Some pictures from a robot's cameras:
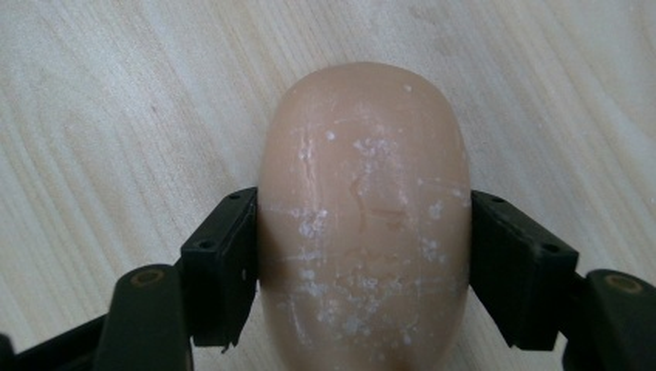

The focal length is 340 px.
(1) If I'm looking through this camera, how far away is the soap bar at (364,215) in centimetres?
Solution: Around 7.0 cm.
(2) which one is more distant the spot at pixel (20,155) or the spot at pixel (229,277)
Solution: The spot at pixel (20,155).
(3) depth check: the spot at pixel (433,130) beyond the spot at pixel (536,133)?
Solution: No.
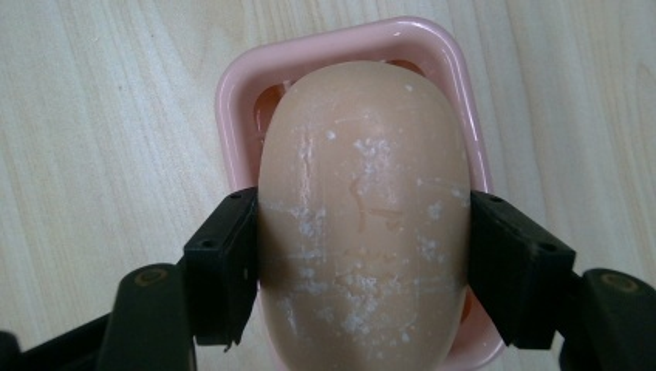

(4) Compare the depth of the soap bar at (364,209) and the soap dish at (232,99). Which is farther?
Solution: The soap dish.
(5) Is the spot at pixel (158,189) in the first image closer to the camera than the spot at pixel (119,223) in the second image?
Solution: Yes.
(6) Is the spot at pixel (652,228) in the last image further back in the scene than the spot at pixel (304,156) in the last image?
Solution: Yes.
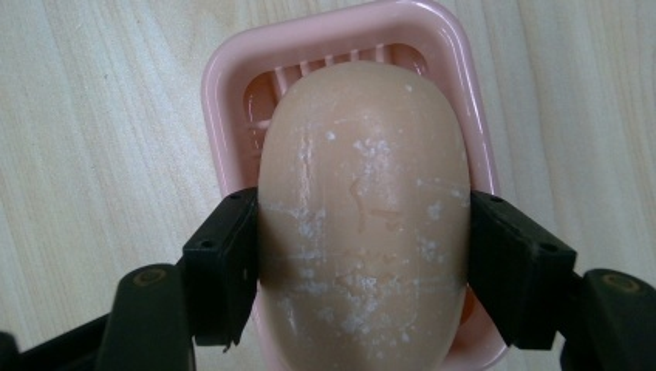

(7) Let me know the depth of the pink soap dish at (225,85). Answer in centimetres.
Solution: Around 10.3 cm.
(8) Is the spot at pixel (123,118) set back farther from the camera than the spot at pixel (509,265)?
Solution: Yes.
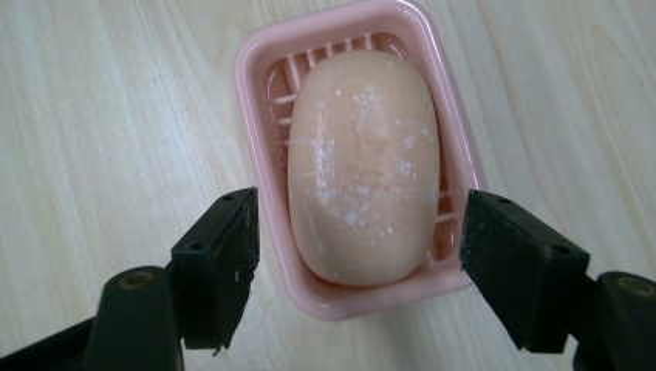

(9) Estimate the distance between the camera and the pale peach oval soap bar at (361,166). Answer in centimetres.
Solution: Around 12.0 cm.
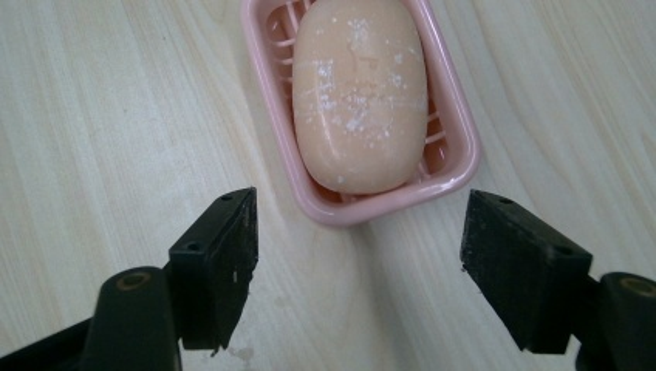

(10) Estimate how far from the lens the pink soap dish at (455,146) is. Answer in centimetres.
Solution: Around 15.0 cm.
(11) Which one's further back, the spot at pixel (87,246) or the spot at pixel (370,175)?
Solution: The spot at pixel (87,246).
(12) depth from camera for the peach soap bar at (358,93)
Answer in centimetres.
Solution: Around 13.5 cm.
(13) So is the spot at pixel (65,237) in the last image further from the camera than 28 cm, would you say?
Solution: No.
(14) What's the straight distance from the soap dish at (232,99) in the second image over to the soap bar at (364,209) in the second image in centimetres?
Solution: Around 6.5 cm.
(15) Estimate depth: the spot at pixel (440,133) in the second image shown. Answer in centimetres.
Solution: Around 7.3 cm.
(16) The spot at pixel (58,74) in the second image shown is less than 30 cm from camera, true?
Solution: Yes.
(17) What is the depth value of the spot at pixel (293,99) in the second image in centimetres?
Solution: Around 7.7 cm.
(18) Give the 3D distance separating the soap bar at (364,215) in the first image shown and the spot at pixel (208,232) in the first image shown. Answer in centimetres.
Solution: Around 3.2 cm.
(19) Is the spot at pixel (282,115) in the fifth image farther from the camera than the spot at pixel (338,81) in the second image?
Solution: Yes.
